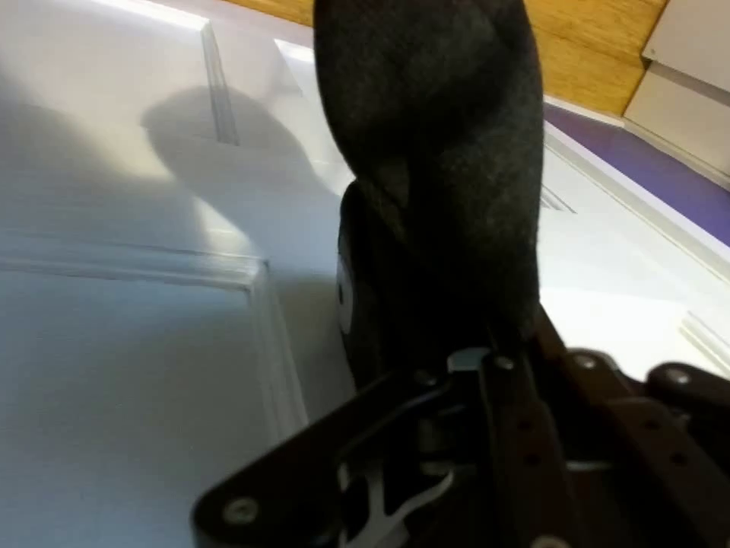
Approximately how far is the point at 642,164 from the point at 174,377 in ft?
3.473

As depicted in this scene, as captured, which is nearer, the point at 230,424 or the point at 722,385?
the point at 722,385

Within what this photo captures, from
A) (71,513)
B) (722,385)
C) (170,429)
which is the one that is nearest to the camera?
(722,385)

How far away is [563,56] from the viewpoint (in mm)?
1365

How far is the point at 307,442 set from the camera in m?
0.100

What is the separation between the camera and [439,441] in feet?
0.397

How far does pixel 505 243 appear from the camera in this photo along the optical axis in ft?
0.478

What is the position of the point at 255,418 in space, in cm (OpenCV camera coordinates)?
(-4.9, 6.6, 26.0)

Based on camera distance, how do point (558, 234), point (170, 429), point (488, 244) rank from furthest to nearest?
1. point (558, 234)
2. point (170, 429)
3. point (488, 244)

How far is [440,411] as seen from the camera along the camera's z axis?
0.381ft

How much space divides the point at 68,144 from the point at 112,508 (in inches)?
11.09

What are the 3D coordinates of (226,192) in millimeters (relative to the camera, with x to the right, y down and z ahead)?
(-98, -58, 410)

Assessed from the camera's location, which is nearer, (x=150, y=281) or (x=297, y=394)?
(x=297, y=394)

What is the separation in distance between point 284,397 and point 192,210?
162 mm

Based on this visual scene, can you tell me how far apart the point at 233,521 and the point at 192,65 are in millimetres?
712

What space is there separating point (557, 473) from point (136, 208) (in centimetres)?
32.8

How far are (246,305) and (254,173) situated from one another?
0.527 feet

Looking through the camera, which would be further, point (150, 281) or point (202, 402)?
point (150, 281)

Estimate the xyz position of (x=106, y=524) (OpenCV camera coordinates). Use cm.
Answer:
(-9.0, 8.8, 20.4)

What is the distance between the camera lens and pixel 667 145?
1.284 meters

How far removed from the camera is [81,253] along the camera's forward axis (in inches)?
12.14

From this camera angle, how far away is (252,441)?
0.249 m

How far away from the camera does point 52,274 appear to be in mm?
302
